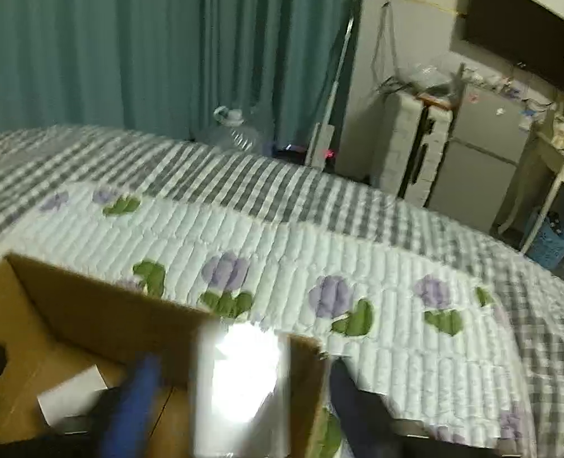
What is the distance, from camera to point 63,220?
336mm

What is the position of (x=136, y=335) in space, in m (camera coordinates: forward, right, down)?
(0.199, -0.093, 0.067)

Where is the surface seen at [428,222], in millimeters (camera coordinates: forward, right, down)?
(438, 199, -14)

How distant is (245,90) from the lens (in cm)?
206.6

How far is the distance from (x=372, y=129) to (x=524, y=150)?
0.930m

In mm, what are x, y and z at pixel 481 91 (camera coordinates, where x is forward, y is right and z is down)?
(1329, 947, -668)

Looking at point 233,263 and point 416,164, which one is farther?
point 416,164

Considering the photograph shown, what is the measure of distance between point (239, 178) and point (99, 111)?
113.3 cm

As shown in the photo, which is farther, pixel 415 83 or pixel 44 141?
pixel 415 83

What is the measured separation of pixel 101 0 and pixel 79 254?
1.276 metres

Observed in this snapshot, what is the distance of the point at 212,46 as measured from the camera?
1.901 meters

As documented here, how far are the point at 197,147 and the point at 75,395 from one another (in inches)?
15.77

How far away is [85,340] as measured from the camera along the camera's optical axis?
228 millimetres

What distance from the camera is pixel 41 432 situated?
184mm

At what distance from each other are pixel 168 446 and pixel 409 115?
158.2cm

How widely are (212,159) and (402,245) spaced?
0.922 ft

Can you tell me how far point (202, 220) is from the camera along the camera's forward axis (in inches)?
14.60

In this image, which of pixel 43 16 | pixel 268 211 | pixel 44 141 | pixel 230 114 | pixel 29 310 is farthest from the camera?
pixel 230 114

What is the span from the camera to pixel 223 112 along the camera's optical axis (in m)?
1.512

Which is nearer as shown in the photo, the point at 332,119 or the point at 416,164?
the point at 416,164

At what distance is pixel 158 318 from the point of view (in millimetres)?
180

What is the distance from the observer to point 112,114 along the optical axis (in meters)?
1.324

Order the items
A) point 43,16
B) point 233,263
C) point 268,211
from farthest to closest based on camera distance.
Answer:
point 43,16 → point 268,211 → point 233,263
